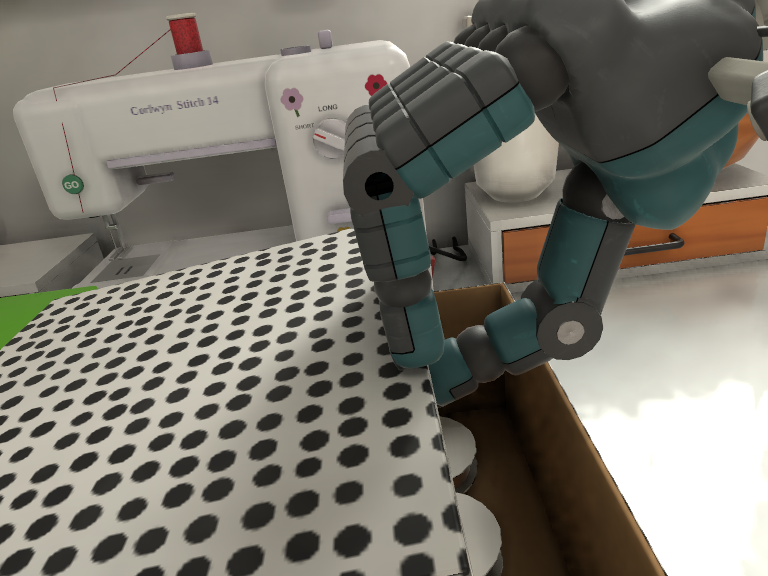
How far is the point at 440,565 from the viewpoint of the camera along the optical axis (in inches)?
5.96

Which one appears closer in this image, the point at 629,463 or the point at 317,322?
the point at 317,322

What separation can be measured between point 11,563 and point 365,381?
0.134 m

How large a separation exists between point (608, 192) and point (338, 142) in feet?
1.131

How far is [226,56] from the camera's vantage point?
718mm

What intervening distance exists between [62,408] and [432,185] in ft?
0.684

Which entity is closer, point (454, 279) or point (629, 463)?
point (629, 463)

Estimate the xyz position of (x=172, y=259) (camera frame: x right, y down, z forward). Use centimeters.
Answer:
(-25.1, -3.4, 68.2)

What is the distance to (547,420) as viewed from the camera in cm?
33.8

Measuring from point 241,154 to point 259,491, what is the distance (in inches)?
25.46

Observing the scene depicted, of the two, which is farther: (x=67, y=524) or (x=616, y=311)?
(x=616, y=311)

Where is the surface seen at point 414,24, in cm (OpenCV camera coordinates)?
(3.8, -32.7, 71.3)

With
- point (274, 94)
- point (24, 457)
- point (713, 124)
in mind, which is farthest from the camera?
point (274, 94)

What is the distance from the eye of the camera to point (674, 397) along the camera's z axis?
464 mm

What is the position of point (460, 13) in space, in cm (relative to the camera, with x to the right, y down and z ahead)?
(9.4, -33.9, 71.0)

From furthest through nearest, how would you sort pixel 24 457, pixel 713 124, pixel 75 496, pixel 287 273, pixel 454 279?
pixel 454 279, pixel 287 273, pixel 24 457, pixel 75 496, pixel 713 124

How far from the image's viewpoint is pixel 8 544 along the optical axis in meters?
0.197

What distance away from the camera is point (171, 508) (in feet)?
0.639

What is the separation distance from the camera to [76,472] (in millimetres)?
226

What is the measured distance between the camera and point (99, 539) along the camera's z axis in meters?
0.189

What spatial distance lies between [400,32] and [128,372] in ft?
1.894

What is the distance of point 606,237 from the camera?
9.76 inches

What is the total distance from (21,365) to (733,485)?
1.473 feet
